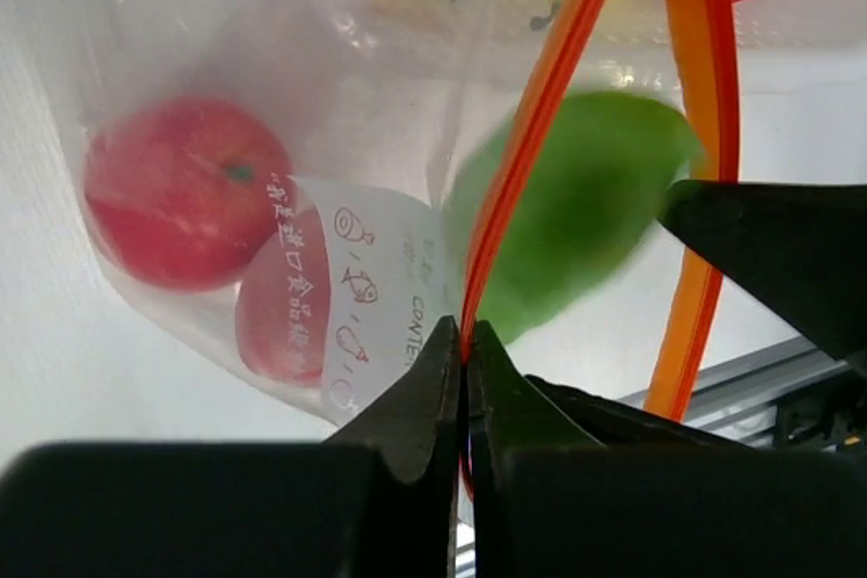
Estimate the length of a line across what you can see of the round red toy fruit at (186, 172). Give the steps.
True size ~ 8.2 cm
Edges: (157, 284), (206, 98)
Size in the image = sqrt((206 - 157)**2 + (284 - 98)**2) = 192 px
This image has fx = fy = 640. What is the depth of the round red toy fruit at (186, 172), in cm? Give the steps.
Depth = focal length * true size / size in the image = 640 * 8.2 / 192 = 27.3 cm
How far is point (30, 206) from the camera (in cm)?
27.5
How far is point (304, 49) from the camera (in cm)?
28.7
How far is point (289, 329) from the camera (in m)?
0.21
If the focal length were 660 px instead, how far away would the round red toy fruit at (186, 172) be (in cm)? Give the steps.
Depth = focal length * true size / size in the image = 660 * 8.2 / 192 = 28.2 cm
